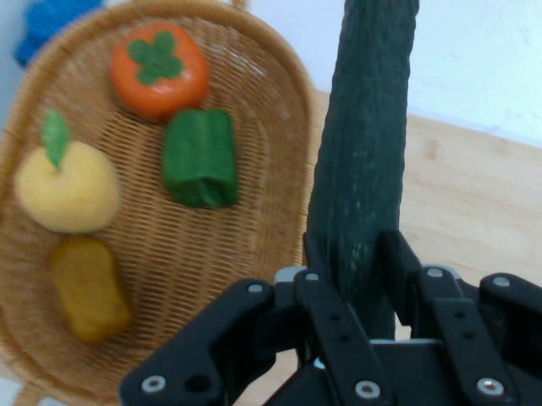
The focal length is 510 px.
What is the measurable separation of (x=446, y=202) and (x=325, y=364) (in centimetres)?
41.4

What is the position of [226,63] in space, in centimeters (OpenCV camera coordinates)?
(-4.5, -13.8, 50.7)

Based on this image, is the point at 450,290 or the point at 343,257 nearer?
the point at 450,290

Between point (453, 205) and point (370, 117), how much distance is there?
0.325m

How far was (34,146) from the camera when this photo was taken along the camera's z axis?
1.495 feet

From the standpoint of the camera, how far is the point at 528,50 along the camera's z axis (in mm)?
552

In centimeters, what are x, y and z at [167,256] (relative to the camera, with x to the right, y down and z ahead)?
(-9.4, 4.9, 46.4)

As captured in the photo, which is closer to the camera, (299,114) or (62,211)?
(62,211)

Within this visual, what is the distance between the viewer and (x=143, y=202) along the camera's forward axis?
48.3cm

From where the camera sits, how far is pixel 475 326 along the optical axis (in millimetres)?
114

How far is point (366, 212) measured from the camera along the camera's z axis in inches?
7.27

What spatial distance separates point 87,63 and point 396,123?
38.1 cm

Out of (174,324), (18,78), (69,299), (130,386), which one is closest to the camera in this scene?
(130,386)

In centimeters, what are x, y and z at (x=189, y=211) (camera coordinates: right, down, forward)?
(-7.7, 0.9, 47.9)

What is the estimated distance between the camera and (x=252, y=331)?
137 mm

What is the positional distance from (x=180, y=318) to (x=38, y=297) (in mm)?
121

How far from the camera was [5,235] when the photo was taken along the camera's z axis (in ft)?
1.408

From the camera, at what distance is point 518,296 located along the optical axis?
0.458 feet

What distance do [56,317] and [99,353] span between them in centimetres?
4.9

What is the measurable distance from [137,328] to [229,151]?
17.0 centimetres

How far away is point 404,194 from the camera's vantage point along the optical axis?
1.608ft

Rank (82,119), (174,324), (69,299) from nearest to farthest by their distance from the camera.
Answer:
1. (69,299)
2. (174,324)
3. (82,119)

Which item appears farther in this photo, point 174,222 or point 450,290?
point 174,222
